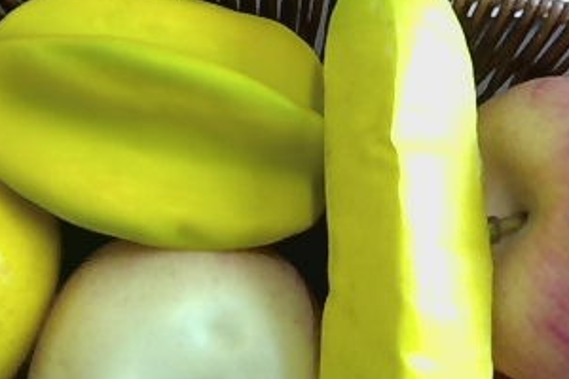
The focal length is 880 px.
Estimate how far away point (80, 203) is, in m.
0.21
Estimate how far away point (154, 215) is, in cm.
21.4
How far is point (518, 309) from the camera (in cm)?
20.9
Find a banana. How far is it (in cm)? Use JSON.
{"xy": [404, 360], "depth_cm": 19.1}
